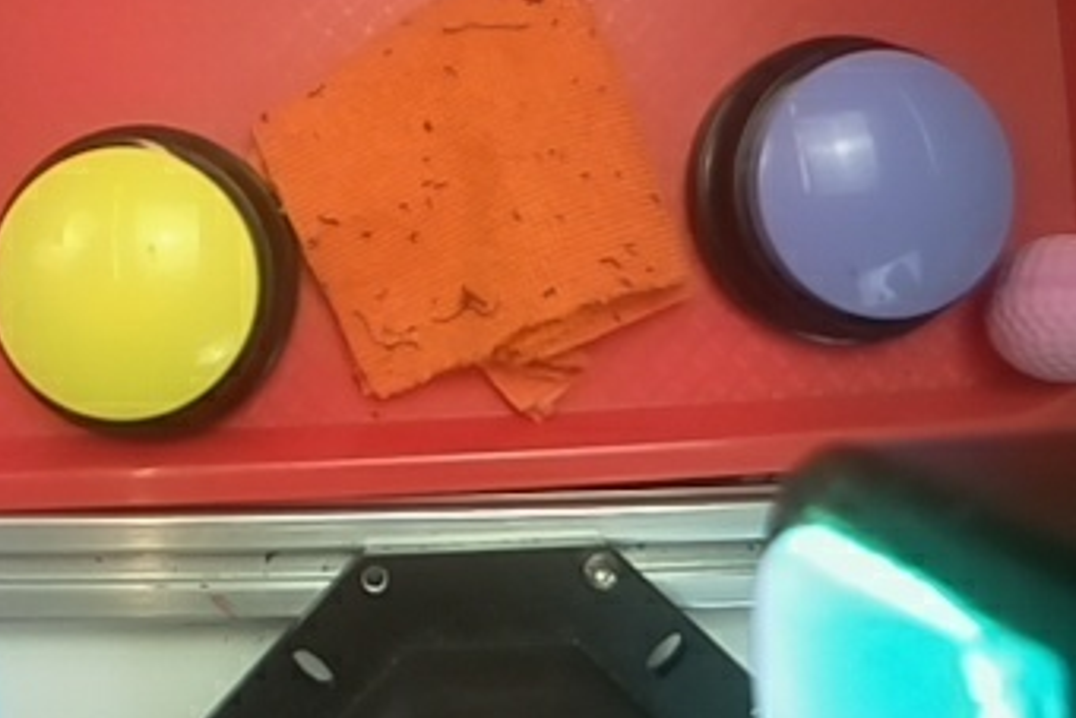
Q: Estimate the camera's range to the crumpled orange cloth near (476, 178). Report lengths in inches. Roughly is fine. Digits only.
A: 11
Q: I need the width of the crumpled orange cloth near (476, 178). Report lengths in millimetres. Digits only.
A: 98
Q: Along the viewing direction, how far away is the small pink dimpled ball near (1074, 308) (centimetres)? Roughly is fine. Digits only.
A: 26
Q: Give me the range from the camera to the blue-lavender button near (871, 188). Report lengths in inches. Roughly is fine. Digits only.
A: 10
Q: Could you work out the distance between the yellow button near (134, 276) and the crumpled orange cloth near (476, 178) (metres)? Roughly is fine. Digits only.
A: 0.10
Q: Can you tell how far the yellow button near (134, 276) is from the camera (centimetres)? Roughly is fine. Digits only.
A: 26
